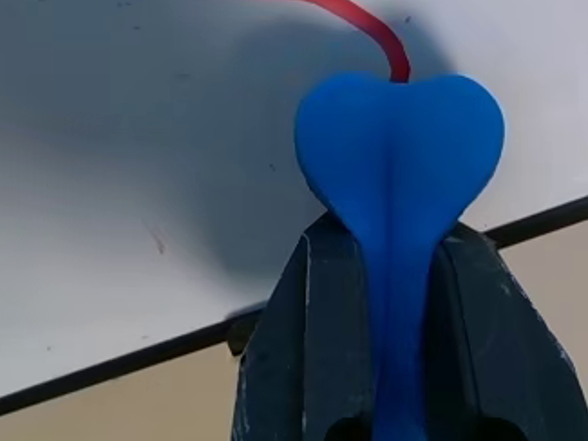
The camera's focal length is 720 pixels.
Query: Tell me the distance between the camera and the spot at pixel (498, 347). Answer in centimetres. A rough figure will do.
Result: about 9 cm
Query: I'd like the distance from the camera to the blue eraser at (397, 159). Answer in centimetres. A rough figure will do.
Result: about 10 cm
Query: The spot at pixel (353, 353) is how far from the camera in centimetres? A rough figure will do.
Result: about 8 cm
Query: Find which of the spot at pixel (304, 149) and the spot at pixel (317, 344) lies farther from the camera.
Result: the spot at pixel (304, 149)
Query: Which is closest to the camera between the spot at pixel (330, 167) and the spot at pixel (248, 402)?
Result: the spot at pixel (248, 402)
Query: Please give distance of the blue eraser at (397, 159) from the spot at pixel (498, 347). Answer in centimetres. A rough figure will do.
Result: about 3 cm
